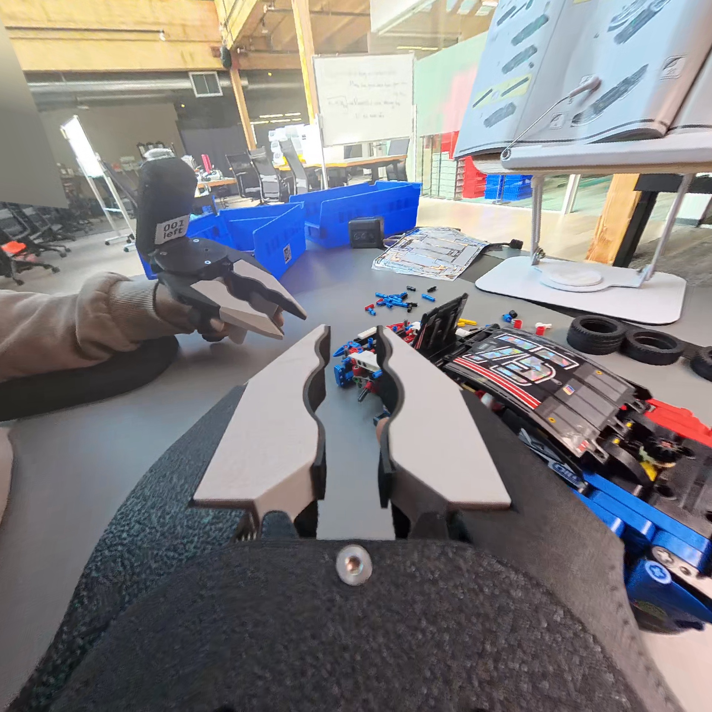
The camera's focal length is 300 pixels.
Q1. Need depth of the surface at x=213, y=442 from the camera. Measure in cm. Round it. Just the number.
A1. 8

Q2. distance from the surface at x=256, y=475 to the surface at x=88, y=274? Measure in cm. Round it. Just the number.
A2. 436

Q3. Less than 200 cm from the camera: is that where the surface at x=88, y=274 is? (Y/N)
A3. N

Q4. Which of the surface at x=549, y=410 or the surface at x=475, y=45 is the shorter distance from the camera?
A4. surface at x=549, y=410

